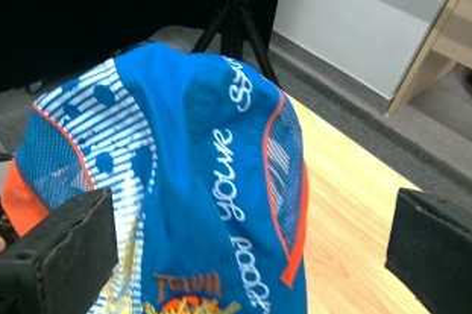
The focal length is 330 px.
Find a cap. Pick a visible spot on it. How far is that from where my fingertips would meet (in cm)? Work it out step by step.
Where the fingertips would meet: at (250, 201), depth ≈ 11.2 cm
Cap: at (169, 128), depth ≈ 14.8 cm
Forward = object depth − fingertip depth = 14.8 − 11.2 = 3.6 cm
Right of the fingertips ≈ -3.3 cm
Down from the fingertips ≈ -3.1 cm
Straight-line distance = √(forward² + right² + down²) = √(3.6² + (-3.3)² + (-3.1)²) = 5.8 cm
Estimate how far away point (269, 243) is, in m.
0.173
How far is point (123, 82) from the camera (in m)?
0.148
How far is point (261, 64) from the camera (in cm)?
147.7
